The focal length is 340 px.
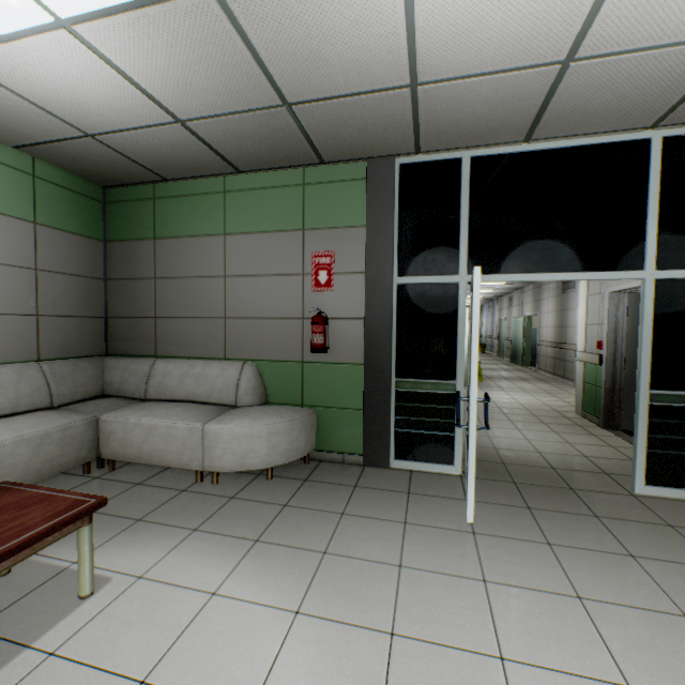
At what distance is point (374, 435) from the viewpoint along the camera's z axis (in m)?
3.73

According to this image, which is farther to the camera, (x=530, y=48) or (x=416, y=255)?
(x=416, y=255)

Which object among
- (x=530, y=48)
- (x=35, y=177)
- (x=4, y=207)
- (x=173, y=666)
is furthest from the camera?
(x=35, y=177)

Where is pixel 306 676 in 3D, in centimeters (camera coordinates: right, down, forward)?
(-15, 144, 148)

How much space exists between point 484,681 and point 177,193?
5.06 meters

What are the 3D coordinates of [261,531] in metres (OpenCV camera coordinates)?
(-0.60, 1.40, 2.53)

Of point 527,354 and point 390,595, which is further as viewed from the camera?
point 527,354

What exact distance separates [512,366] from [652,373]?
1171cm

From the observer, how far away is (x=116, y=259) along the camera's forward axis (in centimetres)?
450

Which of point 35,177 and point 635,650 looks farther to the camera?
point 35,177

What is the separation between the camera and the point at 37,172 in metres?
3.72

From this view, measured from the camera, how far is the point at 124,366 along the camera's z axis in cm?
427

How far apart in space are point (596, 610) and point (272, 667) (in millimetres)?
1715

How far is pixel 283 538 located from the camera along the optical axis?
2.44 m

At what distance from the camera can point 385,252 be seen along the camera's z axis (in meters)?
3.62

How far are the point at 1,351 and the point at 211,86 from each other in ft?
10.8

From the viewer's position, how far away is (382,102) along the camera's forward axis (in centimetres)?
270

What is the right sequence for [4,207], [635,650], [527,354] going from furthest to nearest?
[527,354]
[4,207]
[635,650]

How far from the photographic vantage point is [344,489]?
320 cm

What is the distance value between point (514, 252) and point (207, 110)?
3047mm

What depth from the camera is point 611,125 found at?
2979mm

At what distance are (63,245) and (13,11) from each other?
258 centimetres

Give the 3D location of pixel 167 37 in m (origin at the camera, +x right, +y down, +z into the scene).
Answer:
(-1.08, -1.89, 2.12)
